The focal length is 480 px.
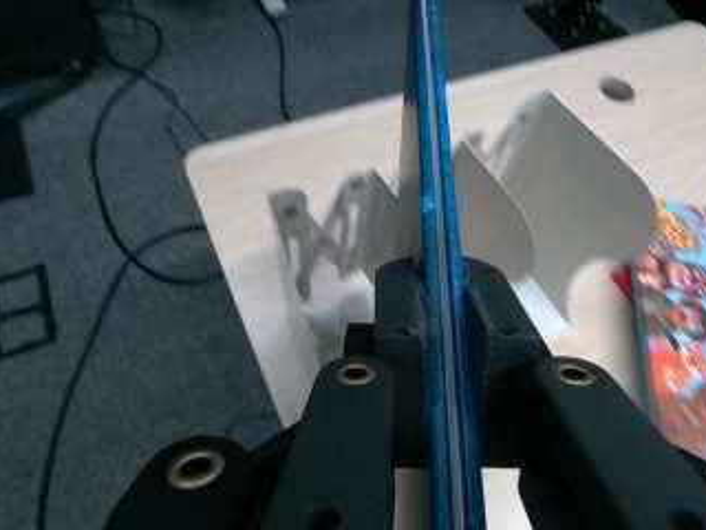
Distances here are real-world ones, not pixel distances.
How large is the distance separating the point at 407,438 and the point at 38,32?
5.617ft

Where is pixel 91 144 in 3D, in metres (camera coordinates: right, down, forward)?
(-0.717, -0.332, 1.379)

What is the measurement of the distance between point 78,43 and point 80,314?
841 millimetres

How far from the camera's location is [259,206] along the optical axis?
19.37 inches

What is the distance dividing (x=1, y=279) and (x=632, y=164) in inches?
51.19

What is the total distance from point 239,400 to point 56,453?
350mm

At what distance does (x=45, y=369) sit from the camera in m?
1.059

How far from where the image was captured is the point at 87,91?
4.854 ft

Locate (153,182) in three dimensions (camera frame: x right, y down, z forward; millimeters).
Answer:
(-529, -221, 1324)

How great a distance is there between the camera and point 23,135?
1.378 metres

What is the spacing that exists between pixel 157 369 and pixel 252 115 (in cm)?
79.4

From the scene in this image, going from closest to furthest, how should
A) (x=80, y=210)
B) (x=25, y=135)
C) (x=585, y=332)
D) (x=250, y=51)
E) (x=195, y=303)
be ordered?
(x=585, y=332), (x=195, y=303), (x=80, y=210), (x=25, y=135), (x=250, y=51)

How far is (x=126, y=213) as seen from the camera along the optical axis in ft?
4.170

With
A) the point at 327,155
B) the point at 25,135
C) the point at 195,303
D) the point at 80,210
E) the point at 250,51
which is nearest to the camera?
the point at 327,155

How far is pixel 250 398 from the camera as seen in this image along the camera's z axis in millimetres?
1046

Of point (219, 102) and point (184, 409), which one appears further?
point (219, 102)

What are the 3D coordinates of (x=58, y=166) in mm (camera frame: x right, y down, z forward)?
(-778, -261, 1334)

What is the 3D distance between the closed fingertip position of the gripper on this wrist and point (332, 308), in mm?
316

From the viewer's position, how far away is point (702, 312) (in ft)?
1.351

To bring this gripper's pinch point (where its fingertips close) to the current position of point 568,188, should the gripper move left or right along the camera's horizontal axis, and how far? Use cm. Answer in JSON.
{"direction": "right", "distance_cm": 15.3}

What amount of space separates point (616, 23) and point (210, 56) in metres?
1.522

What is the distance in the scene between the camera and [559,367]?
0.229 feet

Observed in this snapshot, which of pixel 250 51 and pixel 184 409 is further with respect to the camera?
pixel 250 51

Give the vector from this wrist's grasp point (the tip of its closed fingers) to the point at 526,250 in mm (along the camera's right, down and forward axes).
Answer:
(105, -18, 221)

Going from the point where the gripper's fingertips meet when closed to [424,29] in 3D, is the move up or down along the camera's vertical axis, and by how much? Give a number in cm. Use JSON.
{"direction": "up", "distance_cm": 8.5}

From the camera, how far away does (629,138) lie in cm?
57.0

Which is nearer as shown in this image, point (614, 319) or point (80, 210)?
point (614, 319)
